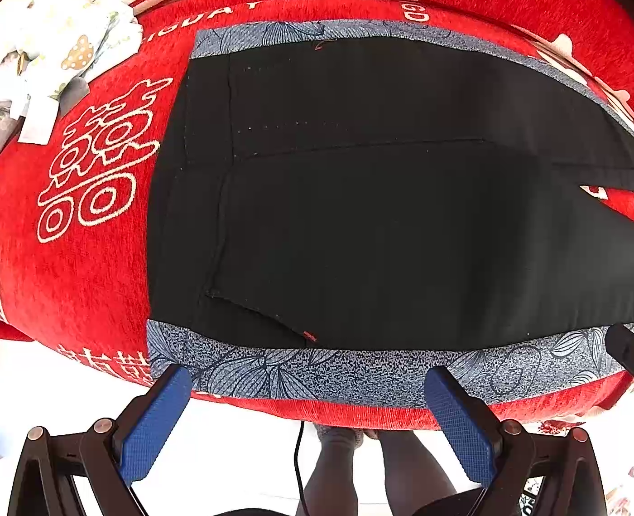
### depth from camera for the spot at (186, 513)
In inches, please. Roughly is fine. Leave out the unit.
27

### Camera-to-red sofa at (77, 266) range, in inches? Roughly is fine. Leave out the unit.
8

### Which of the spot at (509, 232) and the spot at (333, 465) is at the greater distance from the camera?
spot at (333, 465)

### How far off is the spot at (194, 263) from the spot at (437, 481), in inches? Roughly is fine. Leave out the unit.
17

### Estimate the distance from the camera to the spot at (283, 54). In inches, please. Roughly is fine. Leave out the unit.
8

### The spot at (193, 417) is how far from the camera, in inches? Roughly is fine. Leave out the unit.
30

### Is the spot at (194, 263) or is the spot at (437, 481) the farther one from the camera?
spot at (437, 481)

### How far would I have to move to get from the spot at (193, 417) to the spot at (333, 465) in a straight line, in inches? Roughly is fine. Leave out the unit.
22

